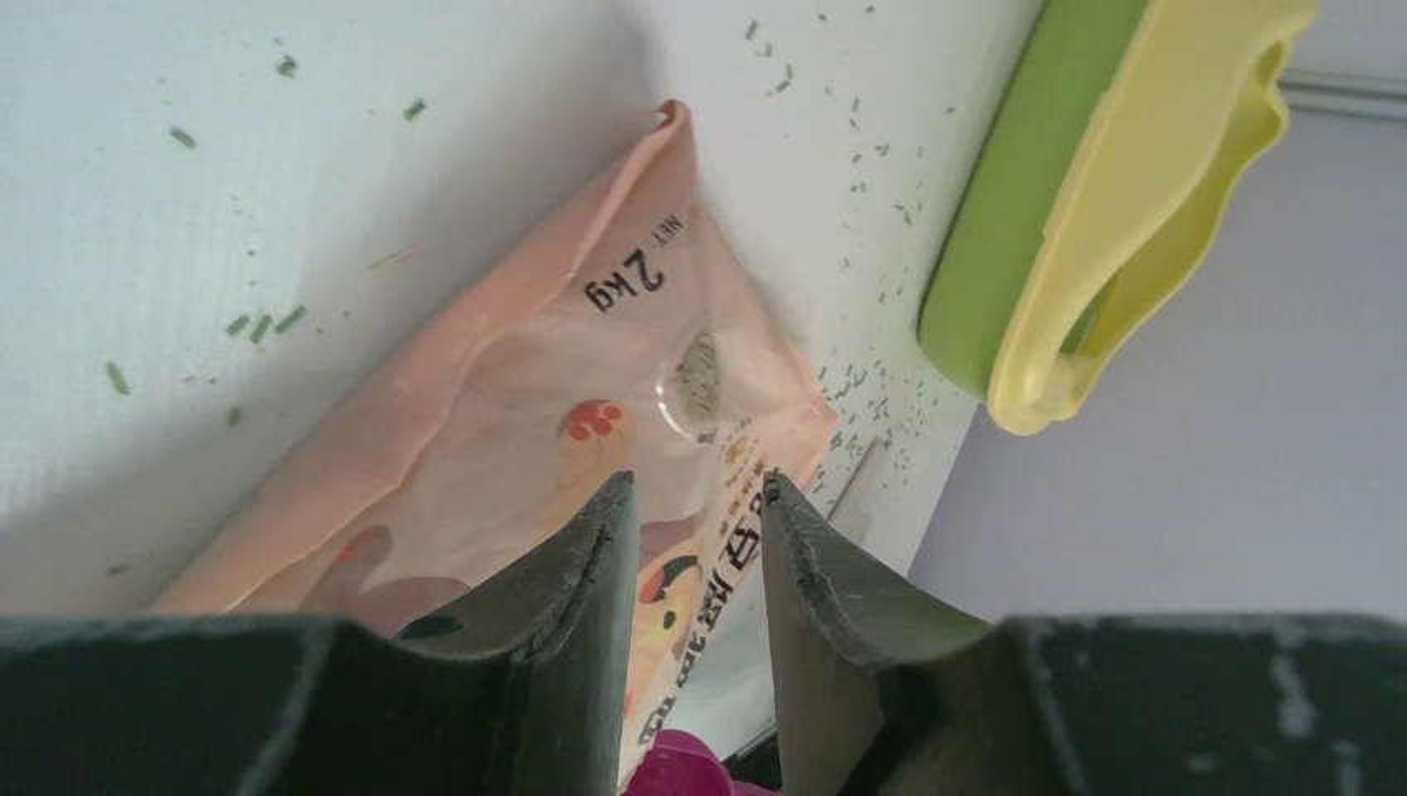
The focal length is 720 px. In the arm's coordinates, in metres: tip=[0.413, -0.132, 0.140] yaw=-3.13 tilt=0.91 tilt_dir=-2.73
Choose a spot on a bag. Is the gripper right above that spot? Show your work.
Bag: at (608, 364)
Spot straight below the gripper: (386, 318)
Error right in the image ≈ 0.053 m
Error up in the image ≈ -0.025 m
Image right, in the arm's axes = (cos(yaw), sin(yaw)) = (cos(-3.13), sin(-3.13)) = (-1.000, -0.012)
Image up, in the arm's axes = (-sin(yaw), cos(yaw)) = (0.012, -1.000)
Move = error right * image right + error up * image up = 0.053 * (-1.000, -0.012) + (-0.025) * (0.012, -1.000) = (-0.053, 0.024) m
New position = tip + move = (0.413, -0.132) + (-0.053, 0.024) = (0.360, -0.108) m
Distance to move = sqrt((-0.053)^2 + 0.024^2) = 0.058 m
Lined up (within 0.02 m)? 0.058 >= 0.02, so no
